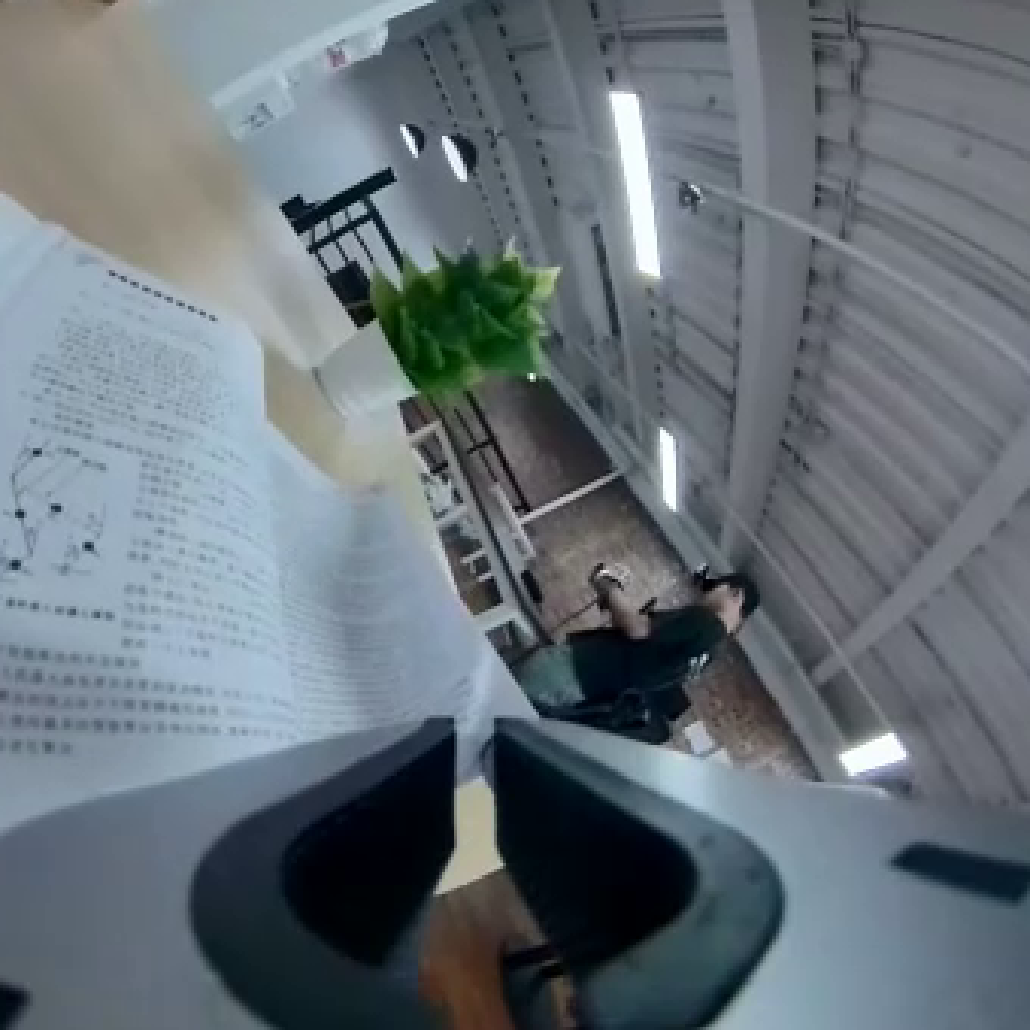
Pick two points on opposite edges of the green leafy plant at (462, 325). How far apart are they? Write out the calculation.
Physical span: about 17.2 cm
Endpoints: (388, 336), (541, 314)
Span in the image = sqrt((541 - 388)^2 + (336 - 314)^2) = 155 px
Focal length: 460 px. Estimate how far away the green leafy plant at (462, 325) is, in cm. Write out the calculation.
Depth = focal length * physical span / span in the image = 460 * 17.2 / 155 = 51.0 cm
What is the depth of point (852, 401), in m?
2.296
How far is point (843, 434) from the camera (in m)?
2.481
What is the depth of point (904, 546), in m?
2.289
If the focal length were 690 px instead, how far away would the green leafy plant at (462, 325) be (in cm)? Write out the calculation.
Depth = focal length * physical span / span in the image = 690 * 17.2 / 155 = 76.6 cm
